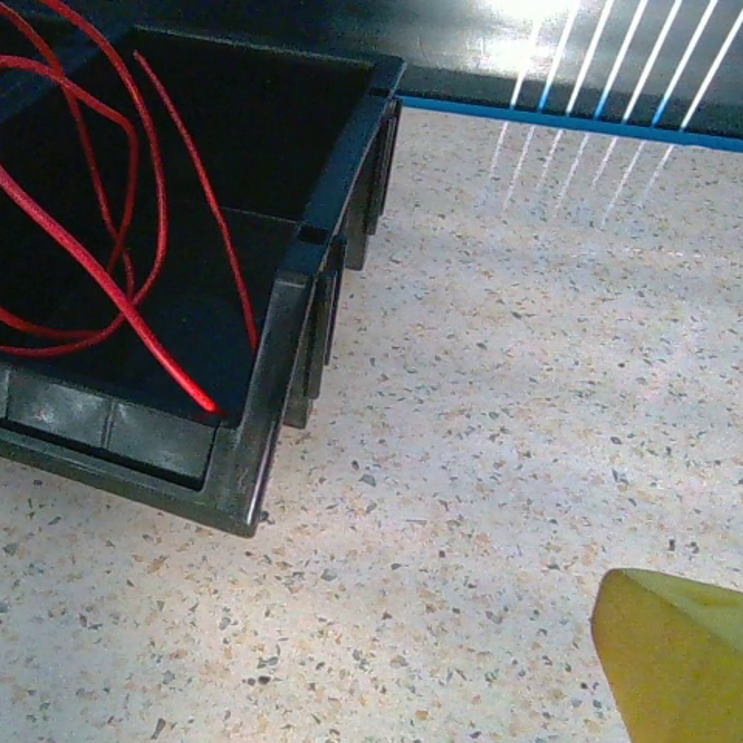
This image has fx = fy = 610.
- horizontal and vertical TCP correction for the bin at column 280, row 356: 0.2 cm left, 1.3 cm up.
